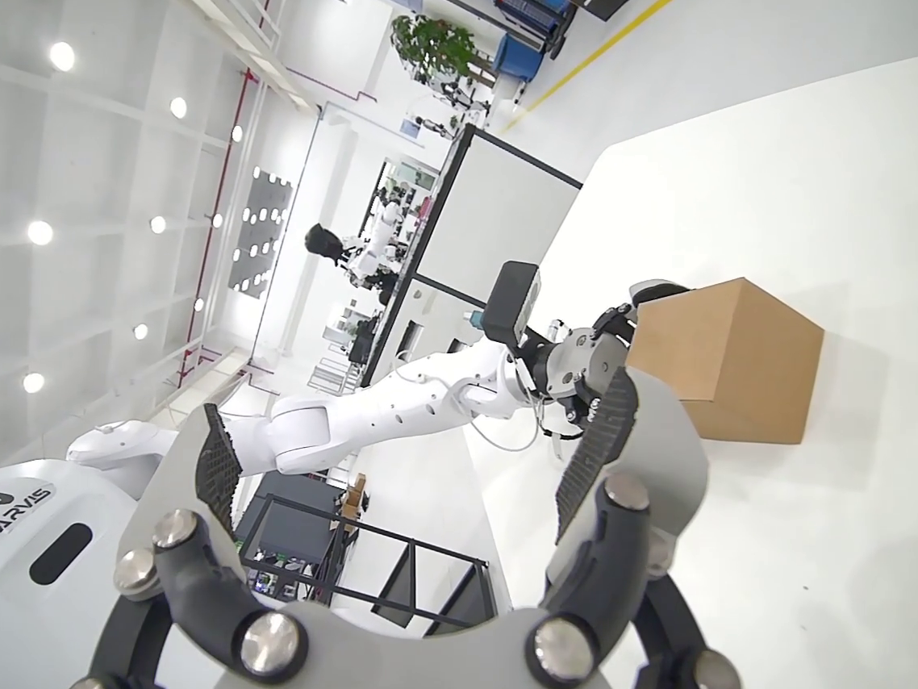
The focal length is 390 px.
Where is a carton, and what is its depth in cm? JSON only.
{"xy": [740, 359], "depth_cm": 21.4}
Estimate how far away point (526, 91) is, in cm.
434.8
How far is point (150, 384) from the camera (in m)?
5.692
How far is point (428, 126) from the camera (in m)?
5.302
